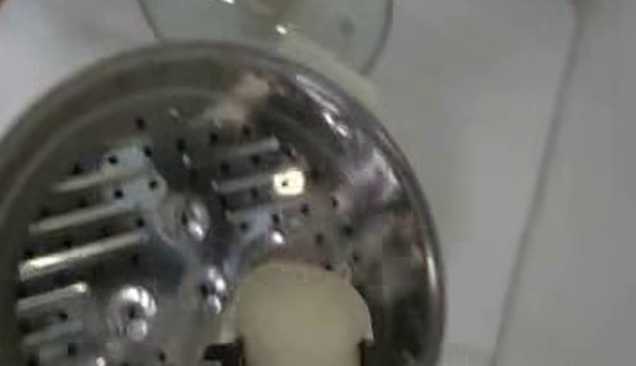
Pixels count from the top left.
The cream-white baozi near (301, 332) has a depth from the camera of 21.6cm.
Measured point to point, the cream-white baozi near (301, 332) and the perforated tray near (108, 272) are 21.0cm apart.
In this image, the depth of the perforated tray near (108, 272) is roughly 37.8cm.
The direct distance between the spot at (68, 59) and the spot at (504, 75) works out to 48.3cm.
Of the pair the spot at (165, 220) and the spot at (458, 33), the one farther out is the spot at (458, 33).
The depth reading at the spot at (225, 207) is 41.4cm.
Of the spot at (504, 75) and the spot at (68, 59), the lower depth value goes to the spot at (68, 59).
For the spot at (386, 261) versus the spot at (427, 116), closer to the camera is the spot at (386, 261).
